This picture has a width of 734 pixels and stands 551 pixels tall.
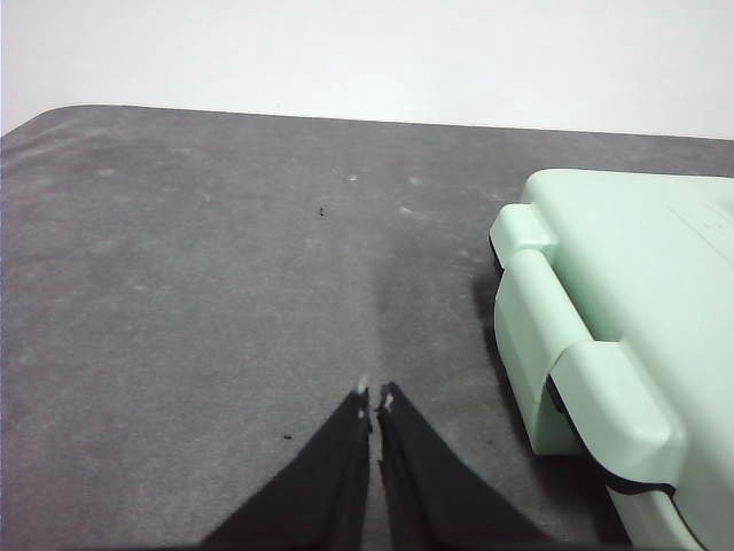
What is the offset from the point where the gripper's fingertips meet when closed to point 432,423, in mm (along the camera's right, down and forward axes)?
(28, 46, 143)

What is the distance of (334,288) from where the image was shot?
1.179 ft

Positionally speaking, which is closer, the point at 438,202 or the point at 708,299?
the point at 708,299

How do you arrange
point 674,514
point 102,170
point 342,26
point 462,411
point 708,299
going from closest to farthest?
point 674,514 → point 708,299 → point 462,411 → point 102,170 → point 342,26

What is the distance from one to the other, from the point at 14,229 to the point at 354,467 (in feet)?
1.344

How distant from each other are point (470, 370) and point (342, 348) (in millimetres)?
76

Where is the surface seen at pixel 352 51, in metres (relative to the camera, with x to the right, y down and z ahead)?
(-0.028, -0.275, 0.638)

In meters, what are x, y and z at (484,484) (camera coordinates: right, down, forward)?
(0.016, 0.032, 0.079)

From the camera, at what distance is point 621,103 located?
0.698 meters

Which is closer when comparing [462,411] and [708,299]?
[708,299]

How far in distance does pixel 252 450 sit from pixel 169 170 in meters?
0.347

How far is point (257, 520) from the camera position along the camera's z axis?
71mm

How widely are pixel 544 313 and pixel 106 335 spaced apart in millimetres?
242

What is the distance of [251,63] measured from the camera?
0.637 meters

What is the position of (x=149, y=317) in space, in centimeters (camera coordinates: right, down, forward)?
(-13.8, 2.5, 31.9)

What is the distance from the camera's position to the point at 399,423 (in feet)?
0.319

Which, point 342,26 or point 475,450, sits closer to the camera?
point 475,450

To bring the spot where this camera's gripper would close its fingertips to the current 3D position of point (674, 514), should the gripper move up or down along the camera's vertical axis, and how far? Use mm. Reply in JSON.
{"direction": "down", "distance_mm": 49}

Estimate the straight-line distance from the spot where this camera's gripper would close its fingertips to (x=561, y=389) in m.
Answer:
0.111

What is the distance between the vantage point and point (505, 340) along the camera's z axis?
0.283 m

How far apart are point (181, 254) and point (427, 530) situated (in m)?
0.350

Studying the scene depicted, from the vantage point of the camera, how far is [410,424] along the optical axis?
0.098 meters

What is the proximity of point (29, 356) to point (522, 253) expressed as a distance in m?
0.271

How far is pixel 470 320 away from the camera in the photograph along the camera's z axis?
341 mm

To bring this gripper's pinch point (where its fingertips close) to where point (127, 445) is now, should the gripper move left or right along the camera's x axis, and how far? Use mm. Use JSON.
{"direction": "left", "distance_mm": 115}

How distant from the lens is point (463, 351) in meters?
0.315

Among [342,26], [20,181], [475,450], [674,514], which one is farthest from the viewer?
[342,26]
